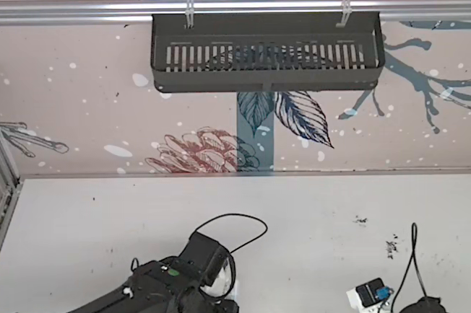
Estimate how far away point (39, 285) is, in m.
1.070
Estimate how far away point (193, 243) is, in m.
0.756
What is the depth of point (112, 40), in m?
1.043
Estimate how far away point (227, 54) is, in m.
1.106
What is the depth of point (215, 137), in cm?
122.9
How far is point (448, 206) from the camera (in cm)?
119.5
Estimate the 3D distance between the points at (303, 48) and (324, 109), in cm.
14.5
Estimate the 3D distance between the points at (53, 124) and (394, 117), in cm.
77.3
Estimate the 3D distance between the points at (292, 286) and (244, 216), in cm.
32.8
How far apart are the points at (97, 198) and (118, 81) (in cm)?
28.1
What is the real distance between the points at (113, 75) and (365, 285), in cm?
70.7
